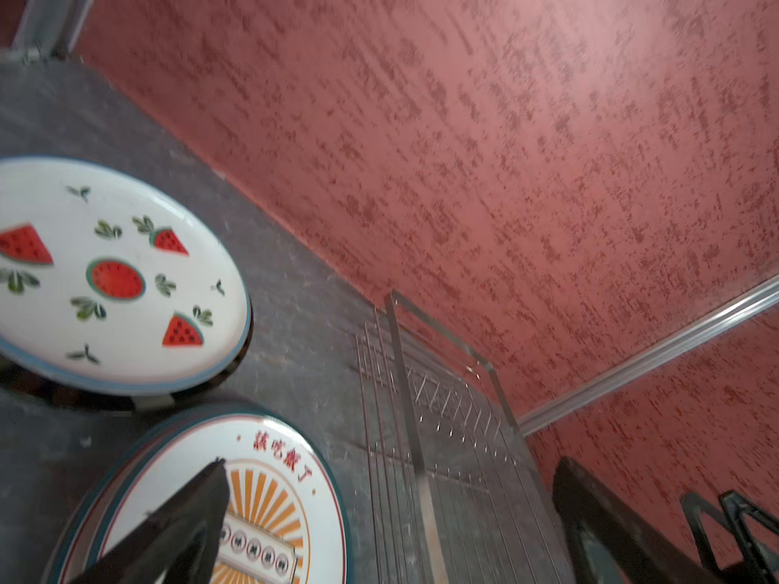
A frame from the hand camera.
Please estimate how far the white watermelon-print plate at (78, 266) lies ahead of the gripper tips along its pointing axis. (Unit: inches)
6.8 in
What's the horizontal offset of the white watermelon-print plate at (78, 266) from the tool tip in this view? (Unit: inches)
Left by 9.2 in
